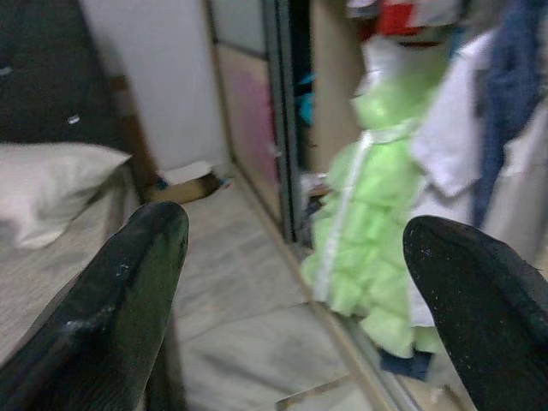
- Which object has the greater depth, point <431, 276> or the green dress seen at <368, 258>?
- Farther: the green dress seen at <368, 258>
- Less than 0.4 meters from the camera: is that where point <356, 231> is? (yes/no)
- no
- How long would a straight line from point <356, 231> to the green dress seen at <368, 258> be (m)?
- Best guess: 0.071 meters.
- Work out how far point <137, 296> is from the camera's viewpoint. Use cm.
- Somewhere near 6.6 centimeters.
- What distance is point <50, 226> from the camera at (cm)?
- Close to 88.9 centimeters.
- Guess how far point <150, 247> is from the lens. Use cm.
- About 7.3 centimeters from the camera.
